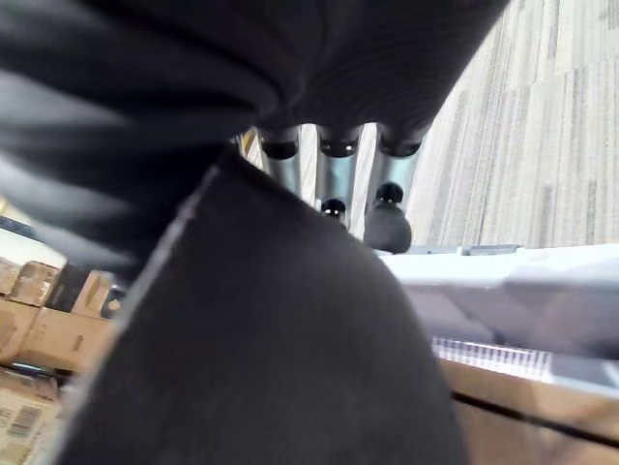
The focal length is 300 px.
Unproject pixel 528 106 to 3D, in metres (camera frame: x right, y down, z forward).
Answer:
(0.541, -0.329, 0.712)

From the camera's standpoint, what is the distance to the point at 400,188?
139 mm

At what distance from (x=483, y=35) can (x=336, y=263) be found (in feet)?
0.201

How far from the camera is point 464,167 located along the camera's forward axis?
2.582 ft

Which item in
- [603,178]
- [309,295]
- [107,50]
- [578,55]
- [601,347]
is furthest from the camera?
[578,55]

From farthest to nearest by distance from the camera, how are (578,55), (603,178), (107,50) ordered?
1. (578,55)
2. (603,178)
3. (107,50)

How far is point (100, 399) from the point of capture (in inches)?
2.68

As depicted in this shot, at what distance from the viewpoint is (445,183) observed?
2.672ft

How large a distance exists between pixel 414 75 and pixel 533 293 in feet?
0.331

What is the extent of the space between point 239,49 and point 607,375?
0.415 ft

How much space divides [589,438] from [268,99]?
0.117m

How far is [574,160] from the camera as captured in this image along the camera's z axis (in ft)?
1.980

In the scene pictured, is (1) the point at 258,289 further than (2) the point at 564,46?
No

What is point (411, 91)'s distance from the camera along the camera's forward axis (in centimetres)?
8.1

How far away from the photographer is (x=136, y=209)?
0.199 ft

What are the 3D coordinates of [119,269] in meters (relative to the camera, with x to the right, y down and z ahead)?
(-0.039, 0.005, 0.068)

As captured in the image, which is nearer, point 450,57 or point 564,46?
point 450,57

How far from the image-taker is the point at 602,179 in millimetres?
558

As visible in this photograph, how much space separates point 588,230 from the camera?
0.550m

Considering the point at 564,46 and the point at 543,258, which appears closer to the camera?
the point at 543,258

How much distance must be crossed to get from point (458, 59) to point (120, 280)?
9.5cm

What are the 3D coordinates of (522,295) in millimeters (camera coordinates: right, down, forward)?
(93, 19, 125)

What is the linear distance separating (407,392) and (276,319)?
0.037 meters
